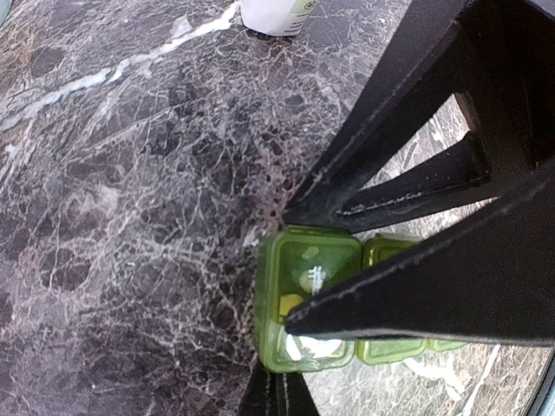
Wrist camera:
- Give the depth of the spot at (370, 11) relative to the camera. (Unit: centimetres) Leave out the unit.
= 13.5
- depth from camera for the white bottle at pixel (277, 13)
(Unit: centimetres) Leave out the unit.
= 9.7
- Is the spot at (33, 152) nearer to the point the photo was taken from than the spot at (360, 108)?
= Nope
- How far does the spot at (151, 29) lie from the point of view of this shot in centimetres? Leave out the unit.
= 10.1
